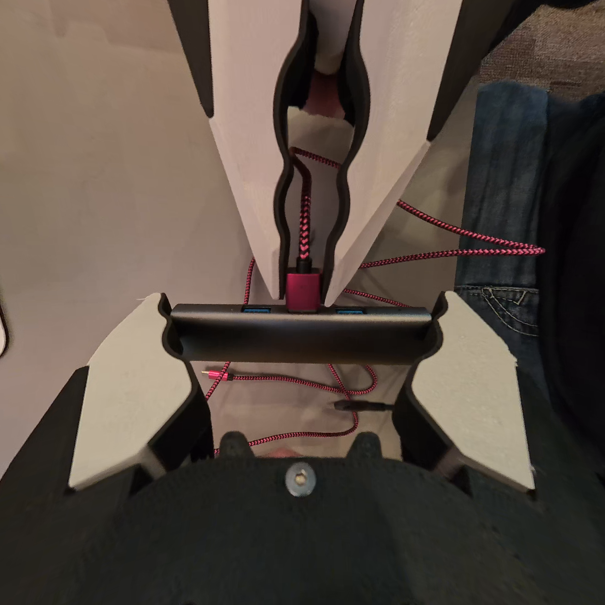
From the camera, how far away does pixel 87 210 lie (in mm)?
206

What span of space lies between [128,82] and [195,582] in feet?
0.930

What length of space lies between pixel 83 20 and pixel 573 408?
0.537 m

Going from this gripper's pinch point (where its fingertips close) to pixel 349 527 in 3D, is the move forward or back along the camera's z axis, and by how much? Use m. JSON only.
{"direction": "back", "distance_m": 0.100}

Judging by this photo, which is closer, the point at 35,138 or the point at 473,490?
the point at 473,490

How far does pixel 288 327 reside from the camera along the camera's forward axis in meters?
0.106

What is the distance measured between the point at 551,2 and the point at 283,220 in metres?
0.247

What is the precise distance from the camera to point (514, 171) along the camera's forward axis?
269mm

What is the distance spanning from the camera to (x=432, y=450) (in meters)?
0.062

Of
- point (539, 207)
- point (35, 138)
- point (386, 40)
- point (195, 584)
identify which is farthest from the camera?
point (539, 207)

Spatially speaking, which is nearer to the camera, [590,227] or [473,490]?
[473,490]

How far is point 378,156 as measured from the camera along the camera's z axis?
0.257ft

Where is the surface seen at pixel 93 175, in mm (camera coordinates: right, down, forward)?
(-166, -101, 202)

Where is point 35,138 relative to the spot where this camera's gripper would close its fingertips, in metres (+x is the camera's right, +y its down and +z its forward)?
(-0.203, -0.114, 0.050)

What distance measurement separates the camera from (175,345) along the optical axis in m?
0.096

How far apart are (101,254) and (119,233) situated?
0.079 feet

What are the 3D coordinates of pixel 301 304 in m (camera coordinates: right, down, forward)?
(0.000, 0.001, 0.103)

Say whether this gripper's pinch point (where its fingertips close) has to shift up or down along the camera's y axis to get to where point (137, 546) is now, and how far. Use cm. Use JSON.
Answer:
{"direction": "down", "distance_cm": 5.0}

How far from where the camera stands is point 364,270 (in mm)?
239

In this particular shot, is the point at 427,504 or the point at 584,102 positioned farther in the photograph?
the point at 584,102

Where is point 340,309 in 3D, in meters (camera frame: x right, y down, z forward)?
(0.016, 0.003, 0.109)

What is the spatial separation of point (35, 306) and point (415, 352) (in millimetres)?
298

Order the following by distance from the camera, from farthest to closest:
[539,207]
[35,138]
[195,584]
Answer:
[539,207]
[35,138]
[195,584]

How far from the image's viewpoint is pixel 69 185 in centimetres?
20.2

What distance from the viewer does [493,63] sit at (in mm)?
857

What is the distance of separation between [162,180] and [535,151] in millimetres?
367

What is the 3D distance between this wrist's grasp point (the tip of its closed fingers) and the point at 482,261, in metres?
0.246
